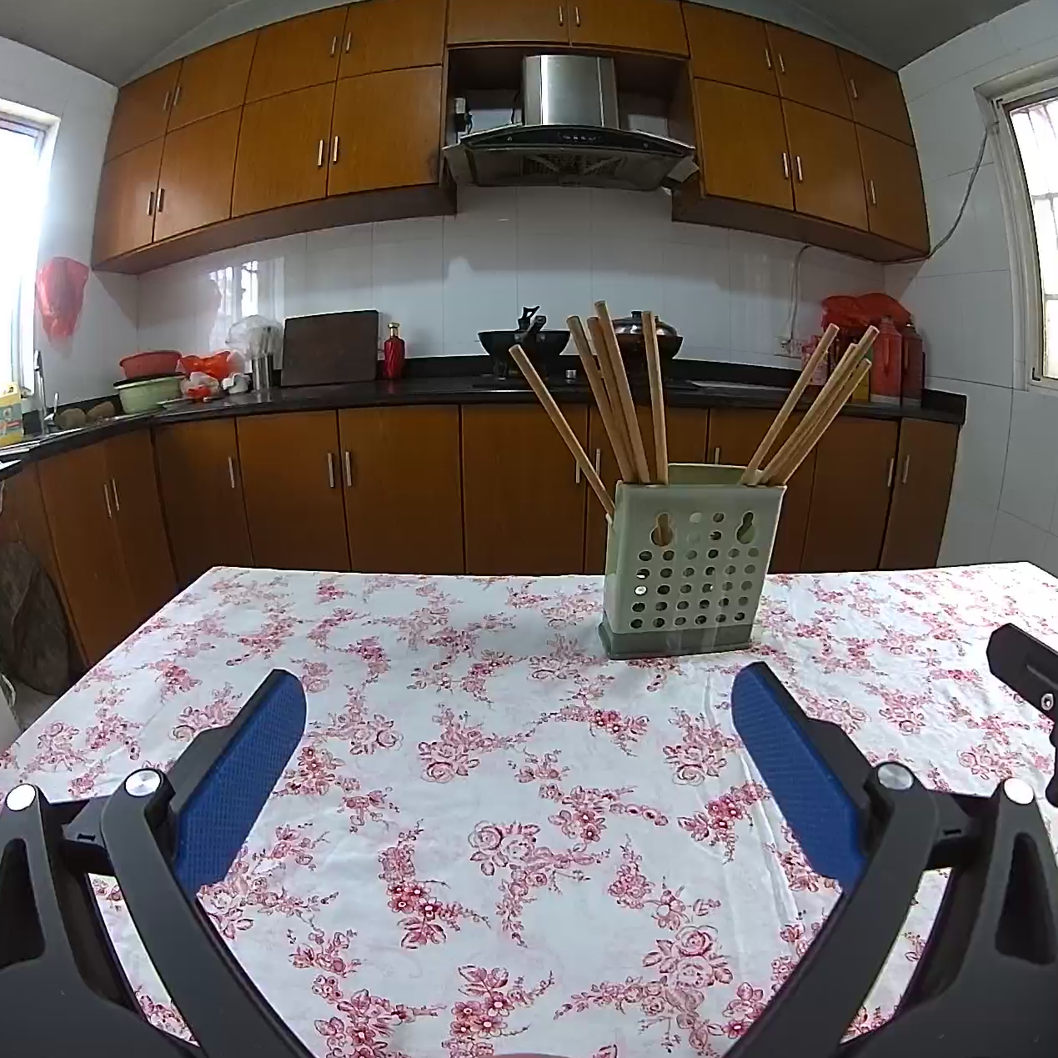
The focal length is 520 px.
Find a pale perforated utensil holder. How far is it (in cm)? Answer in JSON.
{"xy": [689, 544], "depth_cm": 36.2}
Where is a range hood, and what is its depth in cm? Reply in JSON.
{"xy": [569, 137], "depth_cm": 132.4}
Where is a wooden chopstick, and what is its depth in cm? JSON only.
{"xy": [657, 416], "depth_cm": 31.7}
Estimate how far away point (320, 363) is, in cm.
190.3
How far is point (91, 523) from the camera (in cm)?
117.3
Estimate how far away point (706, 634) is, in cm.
39.2
